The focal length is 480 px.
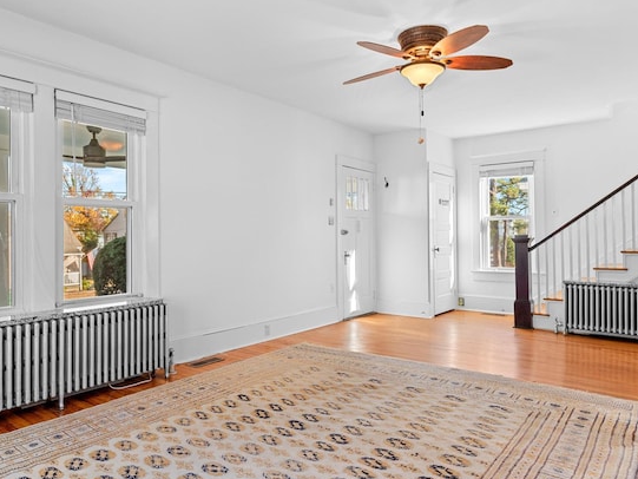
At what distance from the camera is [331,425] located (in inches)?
119

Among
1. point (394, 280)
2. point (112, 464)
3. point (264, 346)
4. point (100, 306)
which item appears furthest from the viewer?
point (394, 280)

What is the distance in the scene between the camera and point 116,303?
13.1 ft

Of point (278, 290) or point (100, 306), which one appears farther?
point (278, 290)

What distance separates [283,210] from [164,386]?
2.59 metres

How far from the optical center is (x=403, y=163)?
7.26 metres

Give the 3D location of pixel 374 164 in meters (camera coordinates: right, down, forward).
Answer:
(0.86, -1.17, 7.49)

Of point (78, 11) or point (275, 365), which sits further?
point (275, 365)

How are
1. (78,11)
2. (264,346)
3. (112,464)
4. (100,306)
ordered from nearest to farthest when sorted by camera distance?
(112,464), (78,11), (100,306), (264,346)

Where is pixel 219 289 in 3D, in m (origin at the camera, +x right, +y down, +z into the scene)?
(-1.01, 0.51, 4.85)

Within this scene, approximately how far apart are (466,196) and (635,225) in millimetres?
2355

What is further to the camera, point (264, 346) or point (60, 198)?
point (264, 346)

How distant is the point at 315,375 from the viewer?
161 inches

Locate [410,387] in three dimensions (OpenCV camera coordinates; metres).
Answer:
(0.71, 1.14, 3.78)

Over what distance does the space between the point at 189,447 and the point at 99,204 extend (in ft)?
7.18

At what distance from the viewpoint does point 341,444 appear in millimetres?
2765

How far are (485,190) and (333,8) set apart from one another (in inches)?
203

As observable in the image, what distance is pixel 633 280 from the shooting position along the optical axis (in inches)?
228

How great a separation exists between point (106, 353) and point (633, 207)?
5787 mm

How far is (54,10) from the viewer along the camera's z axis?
3.23 m

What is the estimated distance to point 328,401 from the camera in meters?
3.45

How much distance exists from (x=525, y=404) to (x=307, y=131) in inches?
157

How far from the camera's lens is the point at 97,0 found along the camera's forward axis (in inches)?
122
